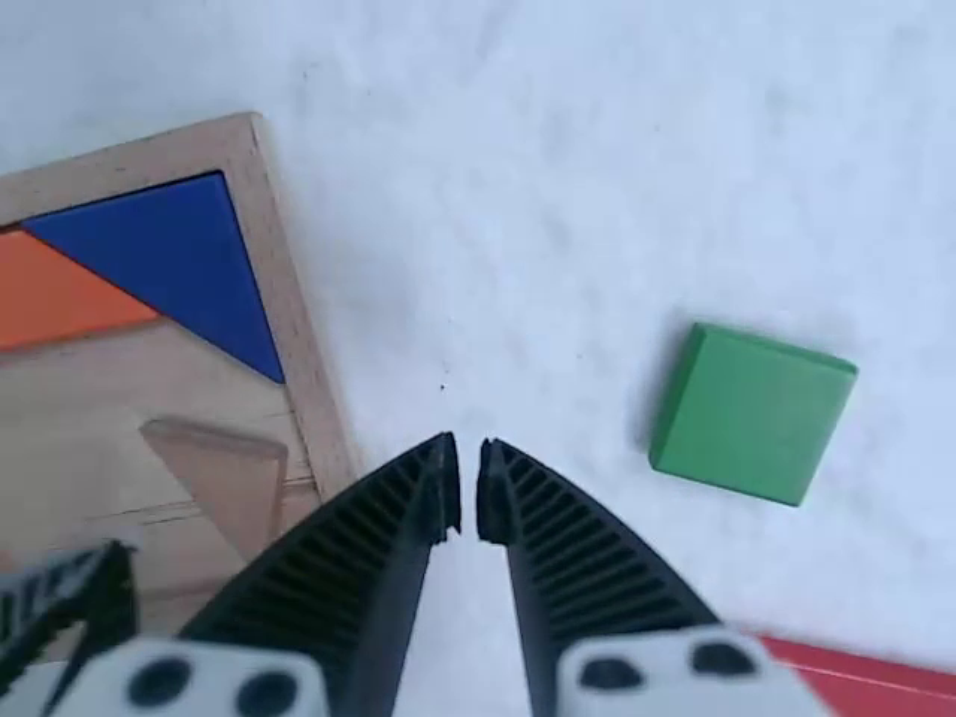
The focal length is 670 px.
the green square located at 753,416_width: 0.037 m.
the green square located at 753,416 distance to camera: 0.151 m.
